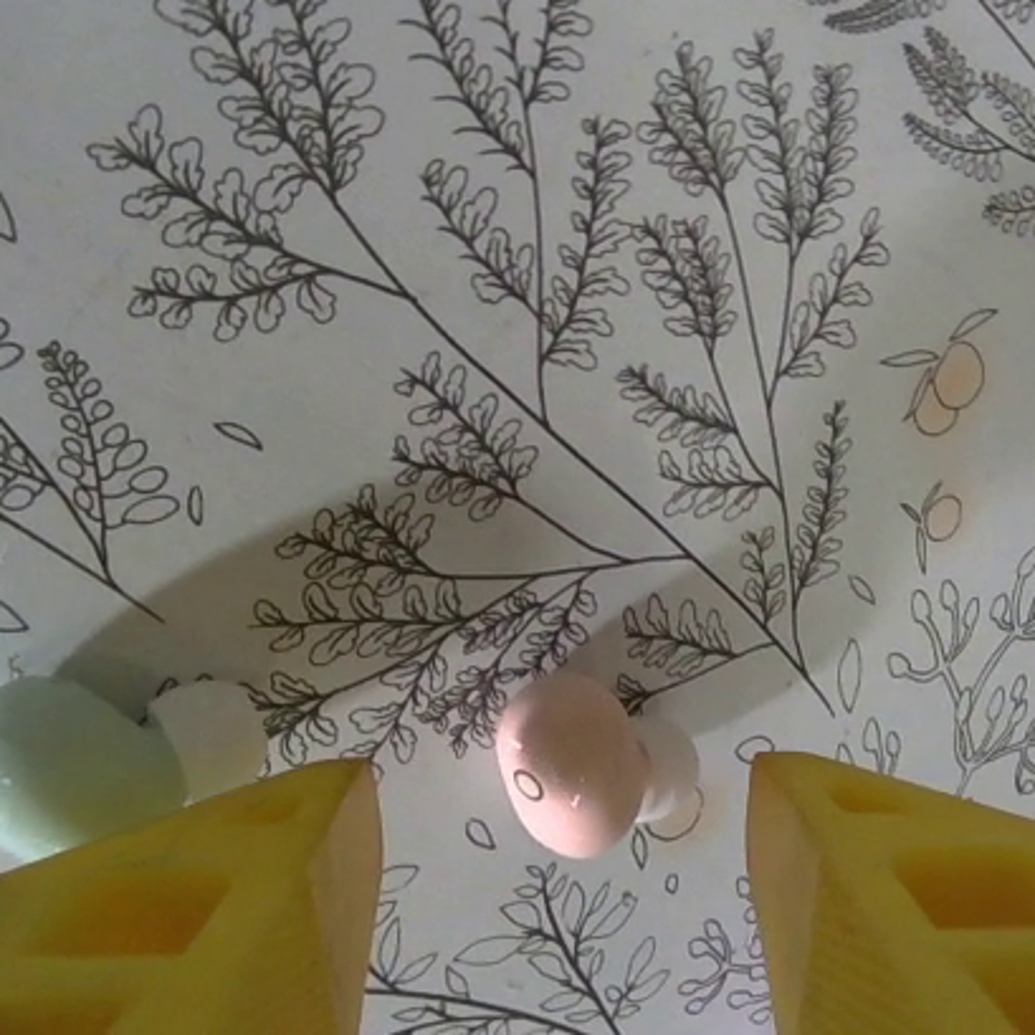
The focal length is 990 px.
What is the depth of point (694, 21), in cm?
10.4
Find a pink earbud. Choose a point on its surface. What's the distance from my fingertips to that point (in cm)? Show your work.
Where the fingertips would meet: pixel (566, 803), depth ≈ 9.3 cm
Pink earbud: pixel (593, 770), depth ≈ 11.1 cm
Ahead = object depth − fingertip depth = 11.1 − 9.3 = 1.8 cm
Right of the fingertips ≈ 0.3 cm
Down from the fingertips ≈ 0.3 cm
Total distance = √(ahead² + right² + down²) = √(1.8² + 0.3² + 0.3²) = 1.8 cm
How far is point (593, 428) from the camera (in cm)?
11.1
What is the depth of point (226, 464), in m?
0.096
